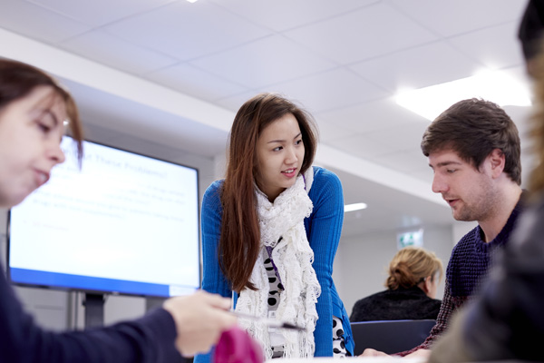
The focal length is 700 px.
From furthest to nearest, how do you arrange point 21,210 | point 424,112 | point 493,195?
point 424,112 > point 21,210 > point 493,195

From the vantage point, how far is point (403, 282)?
3.65 meters

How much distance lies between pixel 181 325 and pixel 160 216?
3.11 metres

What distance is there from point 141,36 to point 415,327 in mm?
2340

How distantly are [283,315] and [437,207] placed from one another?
660cm

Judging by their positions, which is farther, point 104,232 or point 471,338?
point 104,232

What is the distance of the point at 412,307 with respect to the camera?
349cm

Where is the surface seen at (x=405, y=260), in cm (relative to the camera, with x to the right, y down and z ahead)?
(73, 43, 380)

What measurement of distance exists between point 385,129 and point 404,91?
2.90ft

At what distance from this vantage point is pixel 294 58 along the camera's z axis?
4348 mm

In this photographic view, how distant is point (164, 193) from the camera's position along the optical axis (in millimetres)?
3973

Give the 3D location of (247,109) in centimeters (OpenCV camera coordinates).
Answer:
(-7, -21, 205)

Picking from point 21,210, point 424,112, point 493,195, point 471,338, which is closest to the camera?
point 471,338

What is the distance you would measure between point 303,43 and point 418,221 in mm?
5350

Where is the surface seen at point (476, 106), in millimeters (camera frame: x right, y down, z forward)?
(499, -182, 1700)

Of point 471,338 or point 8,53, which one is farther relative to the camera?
point 8,53

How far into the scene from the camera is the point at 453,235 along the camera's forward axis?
918 cm

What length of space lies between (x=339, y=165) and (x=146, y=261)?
299 centimetres

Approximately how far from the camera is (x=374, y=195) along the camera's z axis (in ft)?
24.5

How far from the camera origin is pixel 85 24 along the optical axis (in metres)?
3.88

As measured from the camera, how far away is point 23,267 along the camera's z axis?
9.95 ft

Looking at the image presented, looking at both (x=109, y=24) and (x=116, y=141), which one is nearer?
(x=109, y=24)

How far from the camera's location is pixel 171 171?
159 inches
